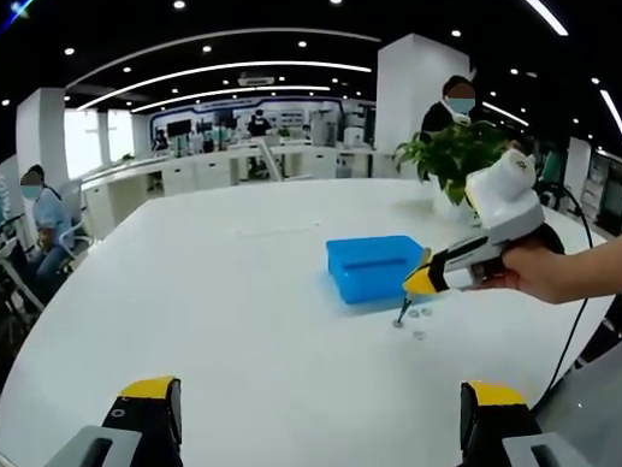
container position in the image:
<375, 265>
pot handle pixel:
Can't see any pot handle.
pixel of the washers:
<419, 334>
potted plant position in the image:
<454, 152>
